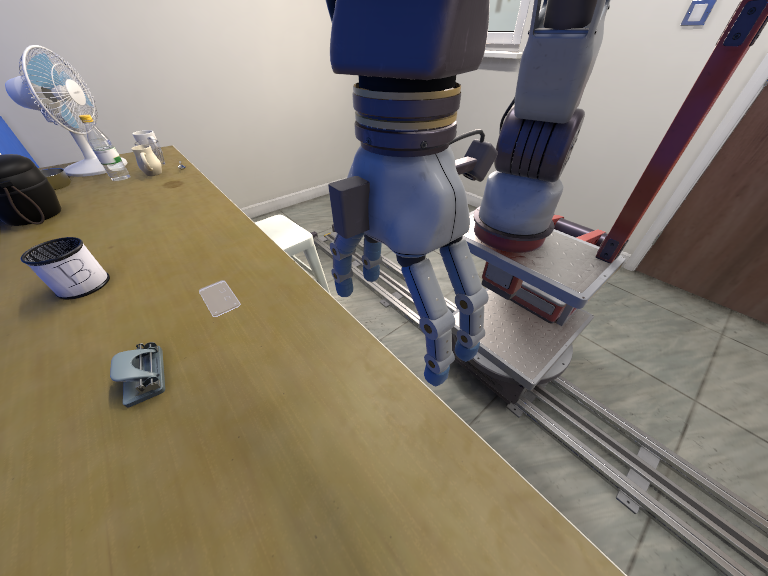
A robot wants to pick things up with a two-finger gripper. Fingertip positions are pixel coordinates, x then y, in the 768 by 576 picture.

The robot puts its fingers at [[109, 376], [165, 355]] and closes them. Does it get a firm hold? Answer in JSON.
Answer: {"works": true}

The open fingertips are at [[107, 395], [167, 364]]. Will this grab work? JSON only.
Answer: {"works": true}

